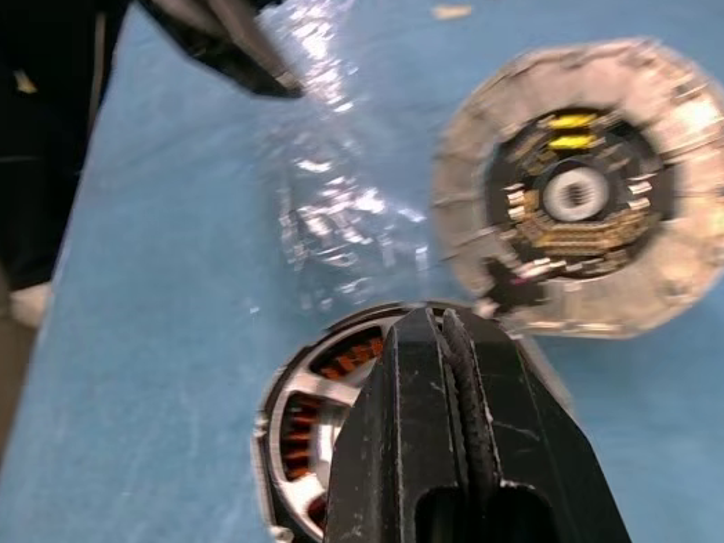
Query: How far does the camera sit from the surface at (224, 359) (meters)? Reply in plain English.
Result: The camera is separated from the surface at (224, 359) by 0.227 meters.
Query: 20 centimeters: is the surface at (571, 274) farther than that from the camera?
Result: No.
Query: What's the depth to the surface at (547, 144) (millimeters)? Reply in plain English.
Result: Looking through the camera, the surface at (547, 144) is about 173 millimeters away.
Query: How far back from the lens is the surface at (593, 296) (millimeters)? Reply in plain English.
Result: Seen from the camera, the surface at (593, 296) lies at a depth of 168 millimeters.
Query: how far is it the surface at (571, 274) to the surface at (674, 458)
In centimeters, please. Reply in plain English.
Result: A straight line from the surface at (571, 274) to the surface at (674, 458) would be 6.7 centimeters long.
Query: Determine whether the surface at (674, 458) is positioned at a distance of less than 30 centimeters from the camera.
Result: Yes.
